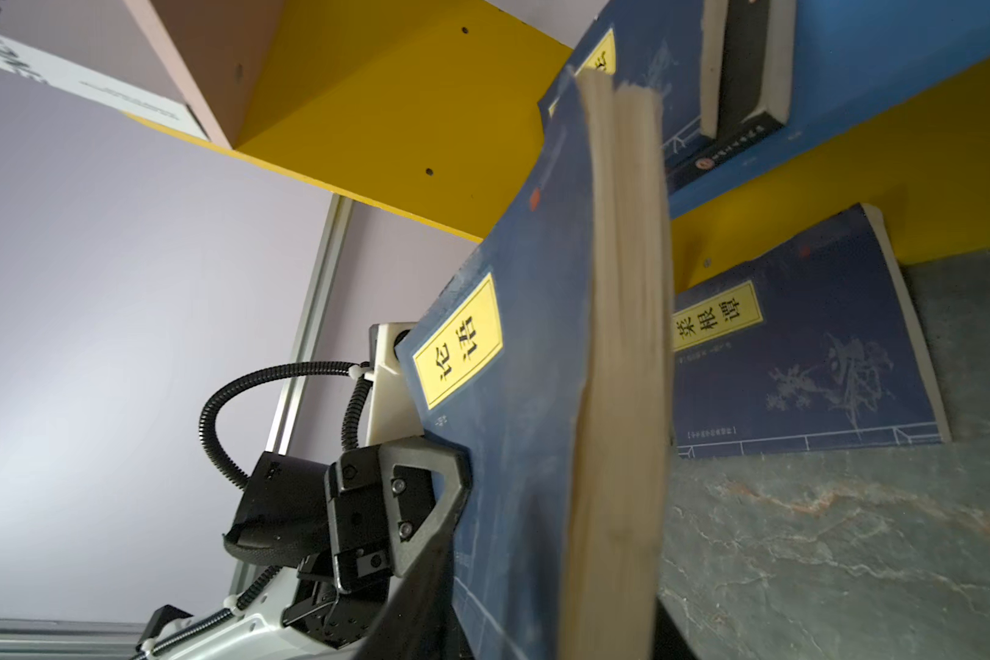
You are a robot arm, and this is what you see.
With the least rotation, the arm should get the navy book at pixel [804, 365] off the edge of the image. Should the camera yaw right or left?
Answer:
Left
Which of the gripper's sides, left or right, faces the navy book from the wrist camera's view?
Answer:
Right
